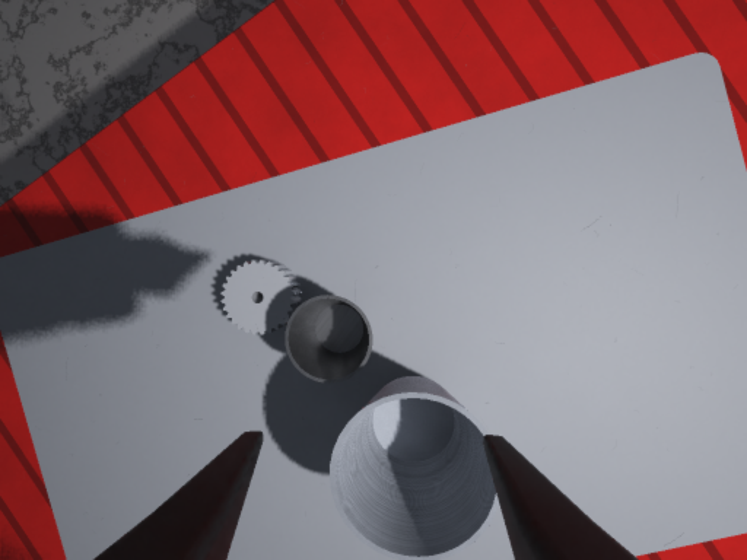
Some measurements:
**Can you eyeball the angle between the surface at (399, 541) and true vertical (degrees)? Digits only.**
9

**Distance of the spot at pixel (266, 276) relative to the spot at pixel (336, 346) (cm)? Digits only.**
6.9

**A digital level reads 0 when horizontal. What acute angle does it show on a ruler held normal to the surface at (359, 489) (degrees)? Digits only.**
9

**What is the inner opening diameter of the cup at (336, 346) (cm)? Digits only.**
5.0

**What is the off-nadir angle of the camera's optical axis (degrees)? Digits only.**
5

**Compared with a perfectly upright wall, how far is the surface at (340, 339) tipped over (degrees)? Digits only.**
90

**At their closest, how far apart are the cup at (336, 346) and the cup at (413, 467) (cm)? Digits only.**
1.8

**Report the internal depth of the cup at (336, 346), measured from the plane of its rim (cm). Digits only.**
4.5

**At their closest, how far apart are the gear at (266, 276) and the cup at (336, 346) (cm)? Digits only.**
1.1

